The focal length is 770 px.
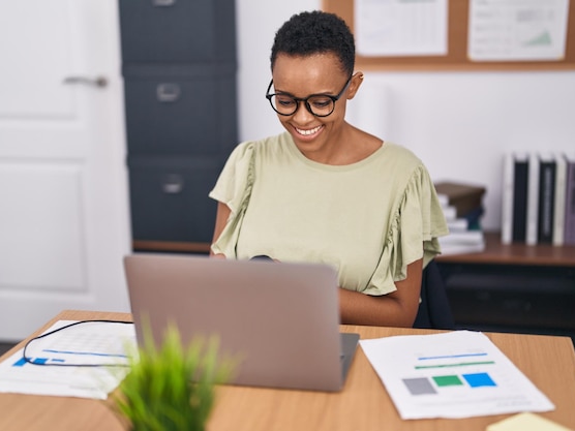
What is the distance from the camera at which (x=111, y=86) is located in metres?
3.06

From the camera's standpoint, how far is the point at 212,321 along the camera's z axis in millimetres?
1171

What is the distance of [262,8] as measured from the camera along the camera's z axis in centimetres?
296

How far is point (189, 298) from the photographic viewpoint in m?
1.17

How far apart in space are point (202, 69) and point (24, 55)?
807mm

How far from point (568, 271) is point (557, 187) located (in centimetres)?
30

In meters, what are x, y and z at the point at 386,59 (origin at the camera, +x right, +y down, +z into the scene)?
(0.37, -0.59, 2.89)

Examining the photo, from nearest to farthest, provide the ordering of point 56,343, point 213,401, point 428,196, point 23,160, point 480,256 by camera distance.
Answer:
point 213,401 → point 56,343 → point 428,196 → point 480,256 → point 23,160

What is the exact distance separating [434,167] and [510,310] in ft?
2.05

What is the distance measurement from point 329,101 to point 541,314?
1370mm

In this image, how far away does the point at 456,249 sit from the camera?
8.64ft

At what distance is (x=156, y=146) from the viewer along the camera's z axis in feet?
9.59

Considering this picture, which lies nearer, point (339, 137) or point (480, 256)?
point (339, 137)

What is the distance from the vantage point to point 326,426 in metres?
1.14

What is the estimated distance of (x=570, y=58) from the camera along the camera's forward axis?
2763 millimetres

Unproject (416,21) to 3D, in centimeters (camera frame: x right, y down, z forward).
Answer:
(47, -72, 283)

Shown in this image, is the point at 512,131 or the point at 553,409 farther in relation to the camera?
the point at 512,131

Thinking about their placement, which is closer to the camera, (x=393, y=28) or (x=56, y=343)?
(x=56, y=343)

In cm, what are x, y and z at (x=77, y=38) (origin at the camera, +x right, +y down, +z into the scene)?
(-83, -70, 303)

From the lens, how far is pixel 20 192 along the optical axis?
126 inches

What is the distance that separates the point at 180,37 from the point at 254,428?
195 cm

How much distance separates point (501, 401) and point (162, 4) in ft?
6.76

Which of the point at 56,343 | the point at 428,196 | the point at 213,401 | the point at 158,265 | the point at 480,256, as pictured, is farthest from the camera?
the point at 480,256
